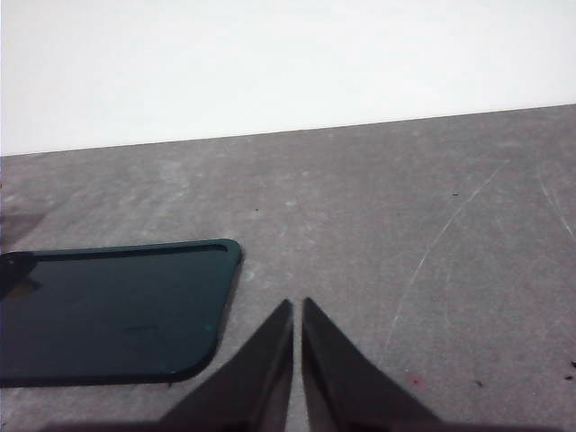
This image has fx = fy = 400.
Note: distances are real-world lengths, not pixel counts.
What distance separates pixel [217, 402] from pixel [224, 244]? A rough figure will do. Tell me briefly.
Roughly 0.33 metres.
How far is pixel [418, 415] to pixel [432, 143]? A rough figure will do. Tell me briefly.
Close to 0.57 metres.
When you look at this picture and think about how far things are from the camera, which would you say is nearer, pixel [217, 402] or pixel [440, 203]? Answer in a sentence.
Pixel [217, 402] is closest.
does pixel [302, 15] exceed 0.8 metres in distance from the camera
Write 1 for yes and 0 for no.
0
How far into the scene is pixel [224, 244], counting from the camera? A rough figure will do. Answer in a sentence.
The depth is 0.40 metres.
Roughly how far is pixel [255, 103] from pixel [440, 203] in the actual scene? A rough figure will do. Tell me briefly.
Roughly 0.38 metres.
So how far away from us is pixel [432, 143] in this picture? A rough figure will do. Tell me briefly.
Estimated at 0.59 metres.
